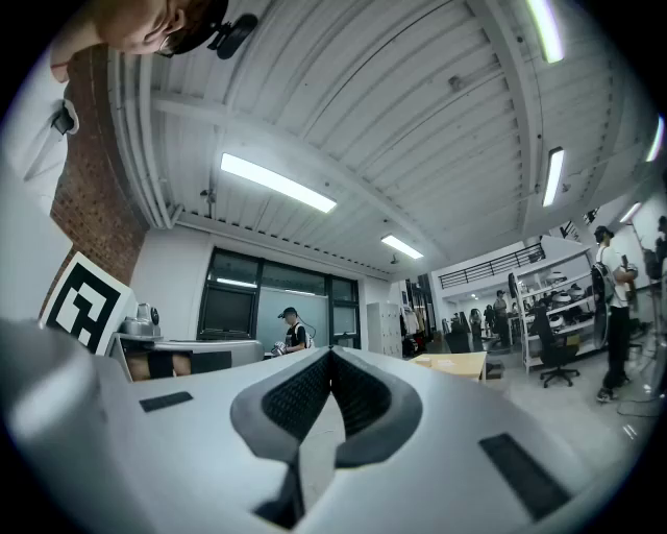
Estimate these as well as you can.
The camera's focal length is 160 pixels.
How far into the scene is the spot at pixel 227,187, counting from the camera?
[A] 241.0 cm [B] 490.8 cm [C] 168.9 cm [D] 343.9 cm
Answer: [C] 168.9 cm
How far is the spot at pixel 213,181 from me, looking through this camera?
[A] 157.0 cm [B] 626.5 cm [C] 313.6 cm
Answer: [A] 157.0 cm
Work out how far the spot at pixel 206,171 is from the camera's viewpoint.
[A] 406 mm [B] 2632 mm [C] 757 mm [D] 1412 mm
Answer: [D] 1412 mm
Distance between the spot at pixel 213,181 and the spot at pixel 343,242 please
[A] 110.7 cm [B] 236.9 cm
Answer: [B] 236.9 cm
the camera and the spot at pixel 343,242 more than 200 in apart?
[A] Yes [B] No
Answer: [B] No
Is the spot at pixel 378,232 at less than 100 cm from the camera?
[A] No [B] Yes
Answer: [A] No
